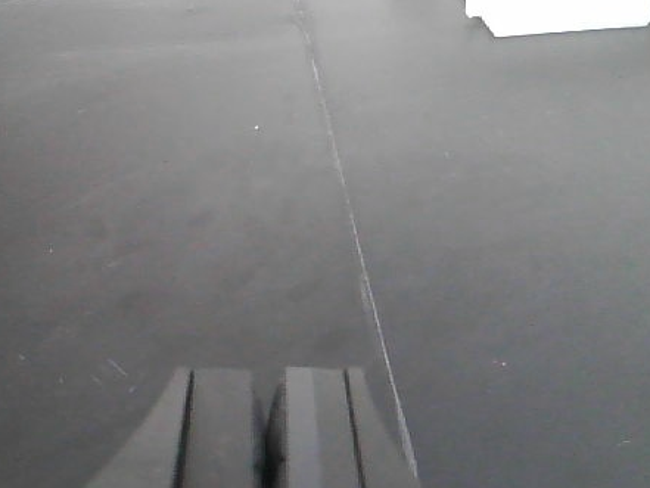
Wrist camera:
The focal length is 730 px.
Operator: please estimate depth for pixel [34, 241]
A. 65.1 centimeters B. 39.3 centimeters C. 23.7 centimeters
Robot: B
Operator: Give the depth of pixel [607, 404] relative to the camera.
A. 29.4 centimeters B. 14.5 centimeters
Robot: A
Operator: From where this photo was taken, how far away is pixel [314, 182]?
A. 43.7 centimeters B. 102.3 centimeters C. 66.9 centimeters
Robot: A
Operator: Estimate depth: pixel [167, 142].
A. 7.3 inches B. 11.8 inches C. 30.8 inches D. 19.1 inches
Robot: D
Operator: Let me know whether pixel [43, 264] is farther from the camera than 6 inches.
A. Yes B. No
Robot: A
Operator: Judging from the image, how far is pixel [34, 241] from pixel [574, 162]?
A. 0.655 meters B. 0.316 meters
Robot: B
